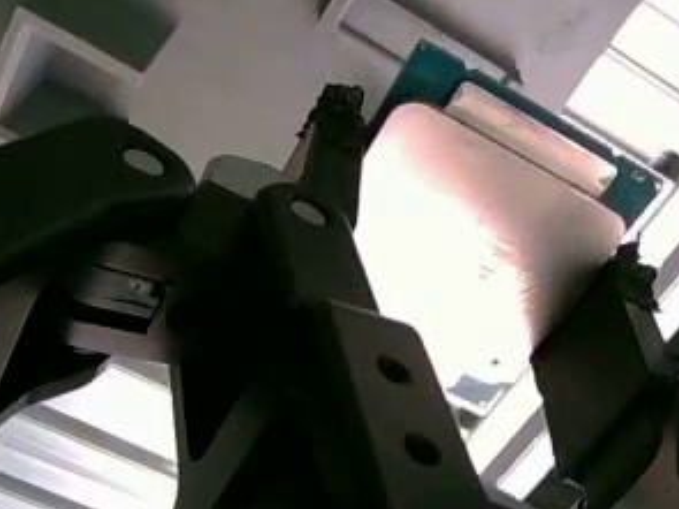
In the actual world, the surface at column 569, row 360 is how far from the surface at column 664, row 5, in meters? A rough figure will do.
0.16 m
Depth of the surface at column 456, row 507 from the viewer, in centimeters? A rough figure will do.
7 cm
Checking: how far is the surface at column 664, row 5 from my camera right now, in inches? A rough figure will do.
10 in
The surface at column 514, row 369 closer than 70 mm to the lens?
no
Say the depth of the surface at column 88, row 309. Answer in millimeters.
104 mm
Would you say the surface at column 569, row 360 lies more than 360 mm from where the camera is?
no
